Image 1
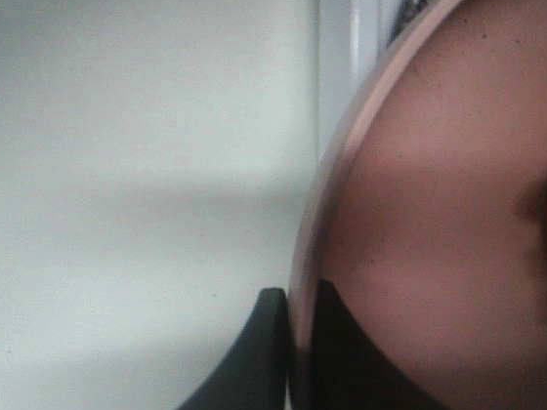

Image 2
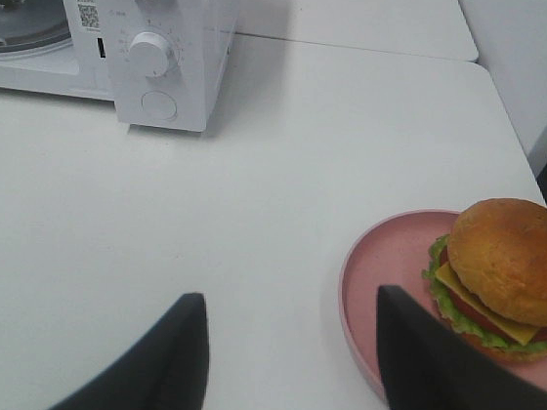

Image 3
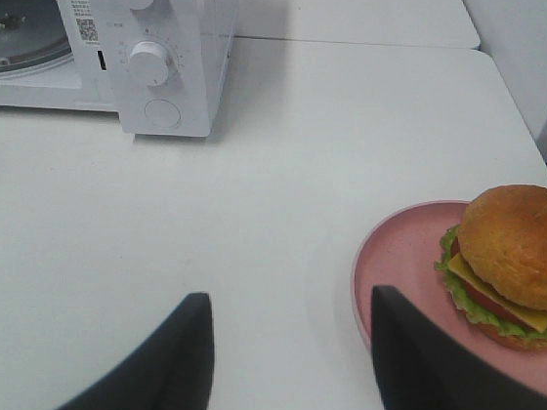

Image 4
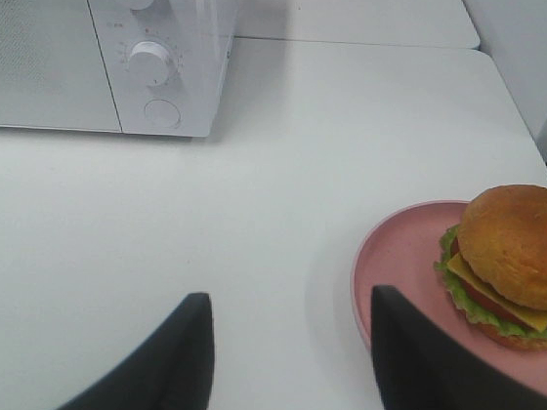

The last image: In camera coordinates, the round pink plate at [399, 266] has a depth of 41.9 cm.
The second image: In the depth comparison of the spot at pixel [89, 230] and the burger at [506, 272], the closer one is the burger at [506, 272].
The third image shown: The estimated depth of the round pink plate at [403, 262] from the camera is 42.2 cm.
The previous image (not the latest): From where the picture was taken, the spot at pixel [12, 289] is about 41.0 cm away.
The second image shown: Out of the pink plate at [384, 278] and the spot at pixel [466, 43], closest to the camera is the pink plate at [384, 278].
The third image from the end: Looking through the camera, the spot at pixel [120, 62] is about 46.2 cm away.
